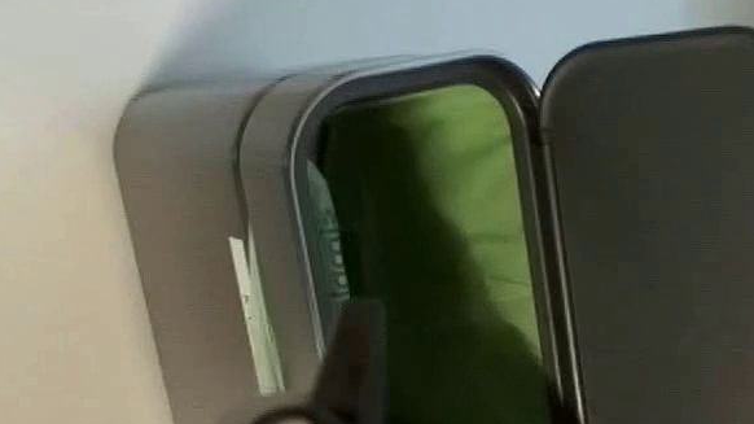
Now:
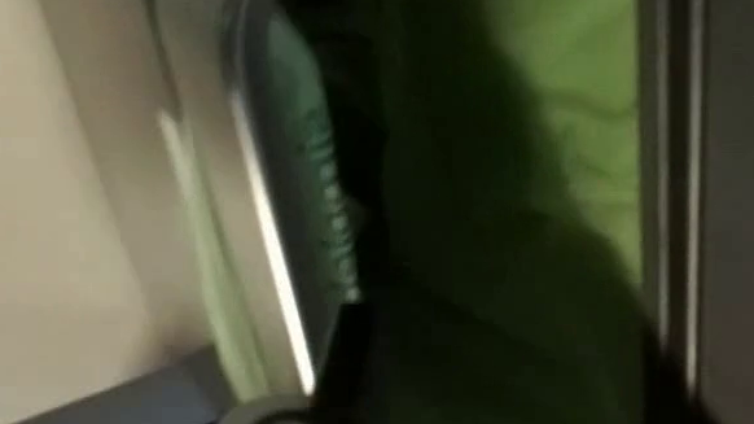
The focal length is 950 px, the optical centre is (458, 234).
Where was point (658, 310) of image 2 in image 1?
[554, 373]
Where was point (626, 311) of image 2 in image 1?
[534, 376]
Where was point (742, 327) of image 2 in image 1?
[609, 366]
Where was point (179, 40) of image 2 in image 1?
[251, 178]
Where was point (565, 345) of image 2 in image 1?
[502, 423]
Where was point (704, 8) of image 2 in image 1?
[550, 157]
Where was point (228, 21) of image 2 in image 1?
[283, 154]
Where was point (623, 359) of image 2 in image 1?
[541, 418]
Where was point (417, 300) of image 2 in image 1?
out of view
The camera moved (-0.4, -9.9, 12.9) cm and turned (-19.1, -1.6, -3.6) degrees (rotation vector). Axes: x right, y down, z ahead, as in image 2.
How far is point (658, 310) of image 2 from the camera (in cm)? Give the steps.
In image 1: (554, 373)
Lens distortion: small
With the camera's turn undone = (554, 373) rotated by (19.1, 1.6, 3.6) degrees = (583, 60)
Shift in y = 60 - 310 = -250 px
Pixels from centre = 60 - 234 = -174 px
Depth = (focal length × move down - pixels from centre × move ahead) / shift = (950 × (-9.9) - (-174) × 12.9) / (-250) = (-9405 - (-2244.6)) / (-250) = -7160.4 / (-250) = 28.6 cm
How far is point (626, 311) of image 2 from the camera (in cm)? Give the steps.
In image 1: (534, 376)
Lens distortion: small
With the camera's turn undone = (534, 376) rotated by (19.1, 1.6, 3.6) degrees = (562, 62)
Shift in y = 62 - 311 = -249 px
Pixels from centre = 62 - 234 = -172 px
Depth = (focal length × move down - pixels from centre × move ahead) / shift = (950 × (-9.9) - (-172) × 12.9) / (-249) = (-9405 - (-2218.8)) / (-249) = -7186.2 / (-249) = 28.9 cm
